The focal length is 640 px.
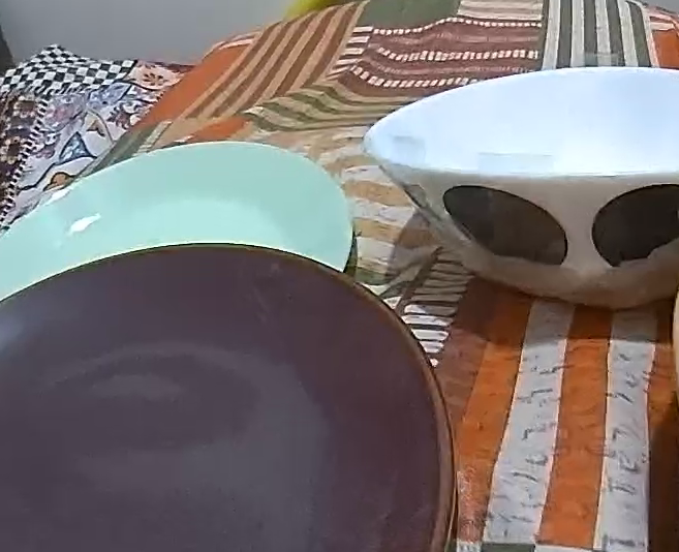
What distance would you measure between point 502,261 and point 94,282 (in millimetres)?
131

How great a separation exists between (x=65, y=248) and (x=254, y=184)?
0.323 feet

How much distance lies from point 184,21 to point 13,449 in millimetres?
1490

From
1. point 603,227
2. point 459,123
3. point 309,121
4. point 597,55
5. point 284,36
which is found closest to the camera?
point 603,227

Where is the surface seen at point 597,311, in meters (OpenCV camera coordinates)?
(0.073, 0.007, 0.172)

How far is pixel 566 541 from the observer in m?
0.117

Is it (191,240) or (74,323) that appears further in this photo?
(191,240)

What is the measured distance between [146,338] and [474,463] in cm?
10.5

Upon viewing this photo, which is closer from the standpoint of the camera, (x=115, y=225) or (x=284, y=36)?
(x=115, y=225)

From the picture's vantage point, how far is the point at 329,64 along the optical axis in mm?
615

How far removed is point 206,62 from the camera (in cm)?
72.1

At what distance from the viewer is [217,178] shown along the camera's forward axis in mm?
308

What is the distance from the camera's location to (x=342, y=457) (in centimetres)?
14.0

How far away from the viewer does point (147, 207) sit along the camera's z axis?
12.24 inches

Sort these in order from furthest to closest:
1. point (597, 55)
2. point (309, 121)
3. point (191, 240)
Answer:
point (597, 55) → point (309, 121) → point (191, 240)

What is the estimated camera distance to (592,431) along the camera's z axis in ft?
0.453

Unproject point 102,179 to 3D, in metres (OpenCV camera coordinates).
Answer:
(-0.122, -0.056, 0.321)

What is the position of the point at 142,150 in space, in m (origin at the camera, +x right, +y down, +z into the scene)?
(-0.173, -0.120, 0.552)

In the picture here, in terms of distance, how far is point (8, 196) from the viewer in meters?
0.758

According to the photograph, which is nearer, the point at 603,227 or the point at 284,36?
the point at 603,227

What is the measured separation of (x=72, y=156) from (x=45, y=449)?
599mm

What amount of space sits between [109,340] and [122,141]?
1.527 ft

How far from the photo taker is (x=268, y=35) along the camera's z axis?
28.30 inches
